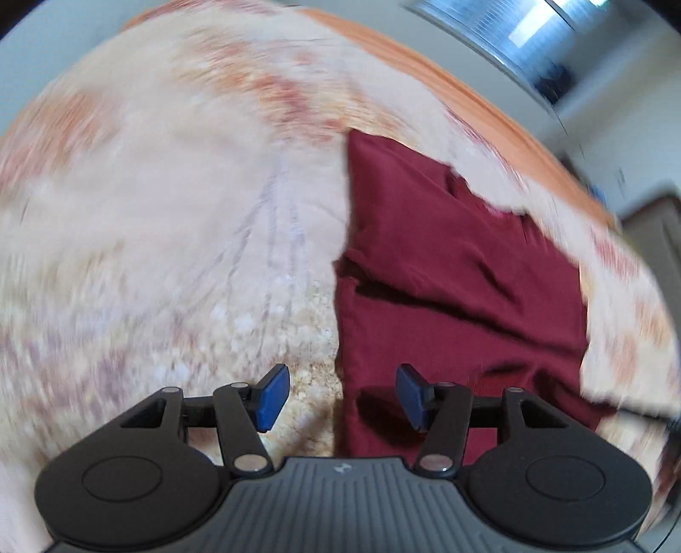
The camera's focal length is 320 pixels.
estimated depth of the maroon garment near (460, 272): 30.4 centimeters
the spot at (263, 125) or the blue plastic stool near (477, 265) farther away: No blue plastic stool in view
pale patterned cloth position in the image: (170, 213)
